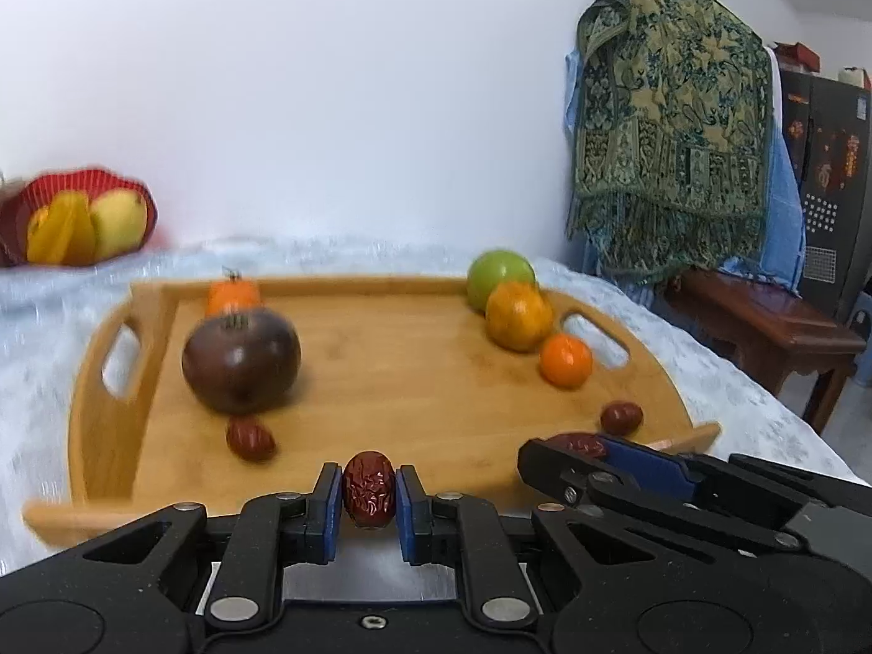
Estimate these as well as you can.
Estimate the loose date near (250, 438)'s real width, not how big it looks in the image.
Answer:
2cm
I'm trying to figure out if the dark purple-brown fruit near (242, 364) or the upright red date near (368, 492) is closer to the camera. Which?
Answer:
The upright red date
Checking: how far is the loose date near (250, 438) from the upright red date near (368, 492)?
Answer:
9cm
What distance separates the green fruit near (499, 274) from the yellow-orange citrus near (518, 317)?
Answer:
6cm
